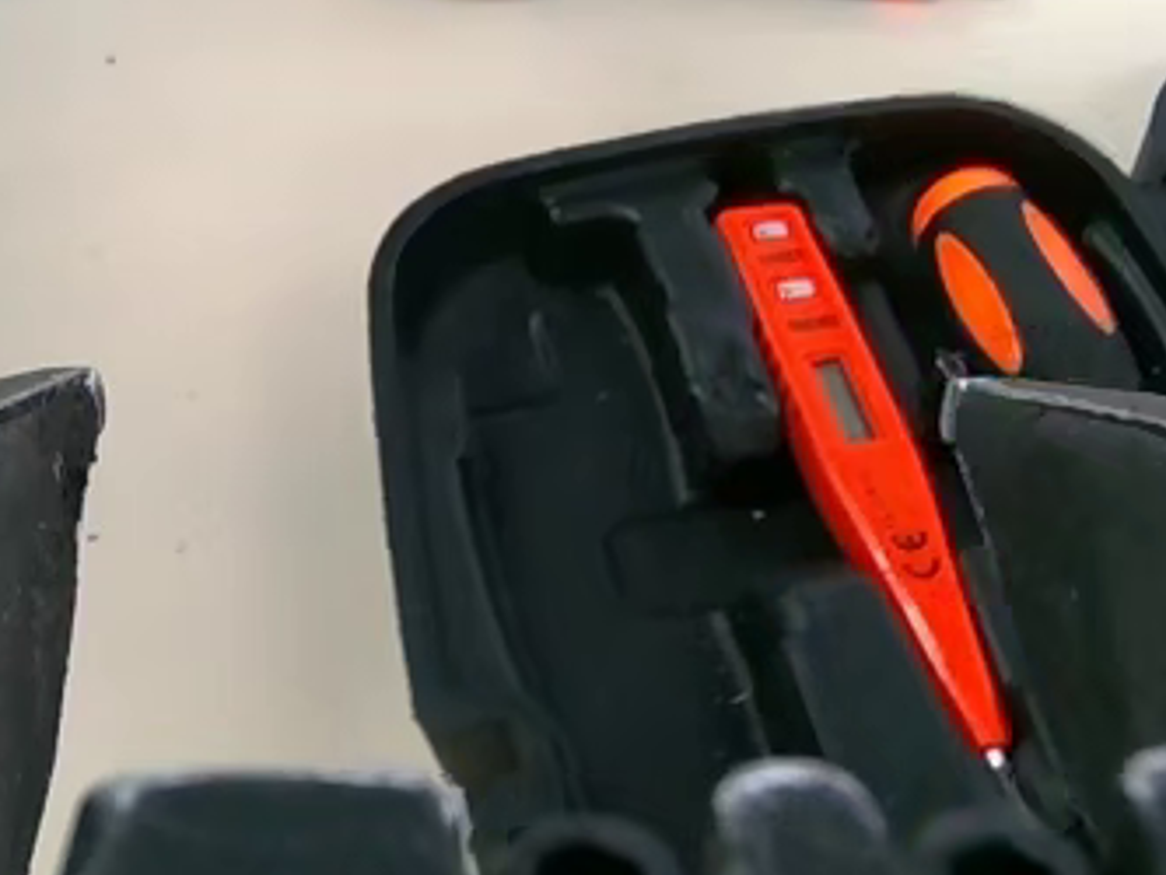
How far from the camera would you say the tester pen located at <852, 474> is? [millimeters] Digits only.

214

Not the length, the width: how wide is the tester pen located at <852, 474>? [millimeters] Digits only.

19

